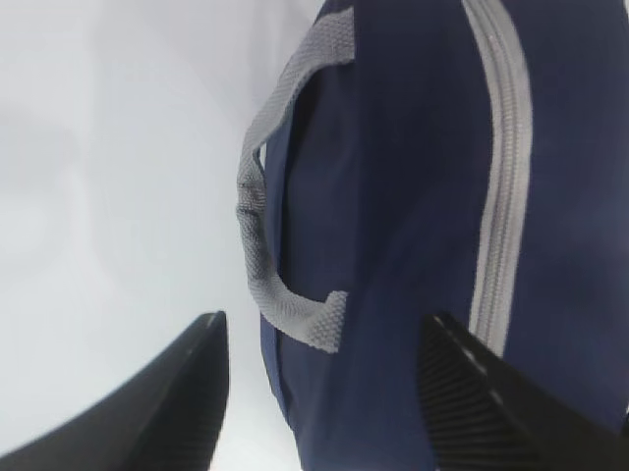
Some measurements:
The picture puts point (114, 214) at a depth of 39cm.
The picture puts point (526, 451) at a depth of 6cm.
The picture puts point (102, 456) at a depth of 6cm.
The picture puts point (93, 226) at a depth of 39cm.
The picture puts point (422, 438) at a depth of 14cm.
